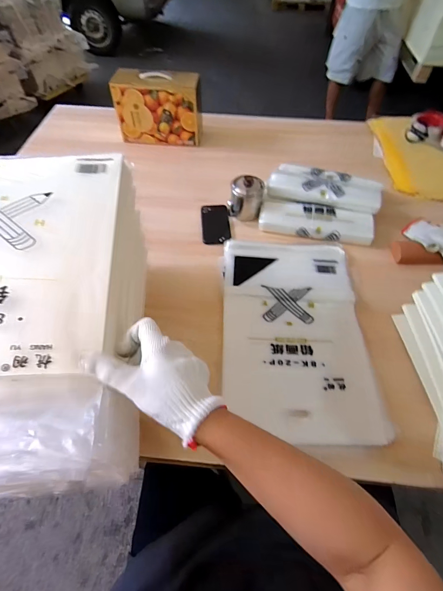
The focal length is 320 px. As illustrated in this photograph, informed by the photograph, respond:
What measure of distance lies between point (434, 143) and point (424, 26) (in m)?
1.201

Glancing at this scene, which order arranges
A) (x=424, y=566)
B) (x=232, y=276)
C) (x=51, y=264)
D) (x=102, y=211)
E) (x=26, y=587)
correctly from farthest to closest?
1. (x=26, y=587)
2. (x=232, y=276)
3. (x=102, y=211)
4. (x=51, y=264)
5. (x=424, y=566)

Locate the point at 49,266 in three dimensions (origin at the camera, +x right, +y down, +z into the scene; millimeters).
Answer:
(-199, -33, 376)

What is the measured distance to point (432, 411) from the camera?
0.603 m

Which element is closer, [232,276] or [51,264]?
[51,264]

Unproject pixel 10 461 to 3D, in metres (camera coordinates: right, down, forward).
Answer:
(-0.175, 0.137, 0.269)

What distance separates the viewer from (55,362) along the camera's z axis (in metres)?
0.321

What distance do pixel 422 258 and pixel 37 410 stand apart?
826 mm

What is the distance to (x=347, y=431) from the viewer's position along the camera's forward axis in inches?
22.68

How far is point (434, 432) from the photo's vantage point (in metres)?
0.581

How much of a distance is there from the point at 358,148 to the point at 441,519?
1310mm

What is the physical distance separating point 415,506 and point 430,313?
98.1cm

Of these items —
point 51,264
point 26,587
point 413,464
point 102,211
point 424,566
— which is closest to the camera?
point 424,566

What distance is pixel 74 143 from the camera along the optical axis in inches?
42.46

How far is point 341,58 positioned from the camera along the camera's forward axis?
6.362 ft

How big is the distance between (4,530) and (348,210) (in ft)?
4.890

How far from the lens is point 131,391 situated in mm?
311

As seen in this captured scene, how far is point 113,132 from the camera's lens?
1133mm

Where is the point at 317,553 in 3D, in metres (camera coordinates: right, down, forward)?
(0.089, 0.238, 0.299)

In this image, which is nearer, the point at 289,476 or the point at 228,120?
the point at 289,476

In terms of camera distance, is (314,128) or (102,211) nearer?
(102,211)

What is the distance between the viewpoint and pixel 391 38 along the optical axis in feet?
6.039

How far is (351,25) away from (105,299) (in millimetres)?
2260
